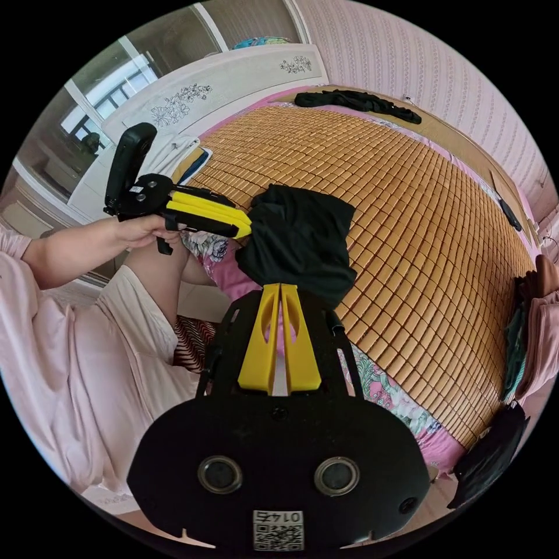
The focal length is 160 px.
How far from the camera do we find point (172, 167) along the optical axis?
428mm

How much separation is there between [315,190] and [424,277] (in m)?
0.32

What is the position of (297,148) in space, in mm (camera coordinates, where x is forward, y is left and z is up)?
(438, -58, 460)

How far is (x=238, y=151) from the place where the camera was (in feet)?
1.68

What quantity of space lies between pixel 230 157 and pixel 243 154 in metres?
0.06

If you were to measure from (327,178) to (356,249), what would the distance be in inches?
8.80

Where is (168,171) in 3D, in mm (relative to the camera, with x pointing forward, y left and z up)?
(426, 408, 411)

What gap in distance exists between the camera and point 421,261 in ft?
0.85

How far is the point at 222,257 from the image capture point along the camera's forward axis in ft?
1.18

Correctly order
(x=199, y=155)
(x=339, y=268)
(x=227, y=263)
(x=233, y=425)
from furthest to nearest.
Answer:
(x=199, y=155) → (x=227, y=263) → (x=339, y=268) → (x=233, y=425)

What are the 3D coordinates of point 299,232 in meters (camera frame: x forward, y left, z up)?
(0.306, -0.037, 0.100)

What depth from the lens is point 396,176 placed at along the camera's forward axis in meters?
0.33

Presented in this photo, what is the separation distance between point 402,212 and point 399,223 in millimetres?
41

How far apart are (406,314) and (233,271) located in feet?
1.16

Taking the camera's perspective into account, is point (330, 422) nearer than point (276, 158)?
Yes

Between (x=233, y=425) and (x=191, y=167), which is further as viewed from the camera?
(x=191, y=167)

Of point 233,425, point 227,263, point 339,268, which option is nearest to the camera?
point 233,425

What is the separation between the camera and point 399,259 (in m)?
0.27

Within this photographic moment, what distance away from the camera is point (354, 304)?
271 mm

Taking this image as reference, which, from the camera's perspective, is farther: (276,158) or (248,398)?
(276,158)

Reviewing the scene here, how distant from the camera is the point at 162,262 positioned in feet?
1.25

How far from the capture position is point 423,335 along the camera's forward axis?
0.22 meters

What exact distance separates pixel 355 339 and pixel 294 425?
0.25 m
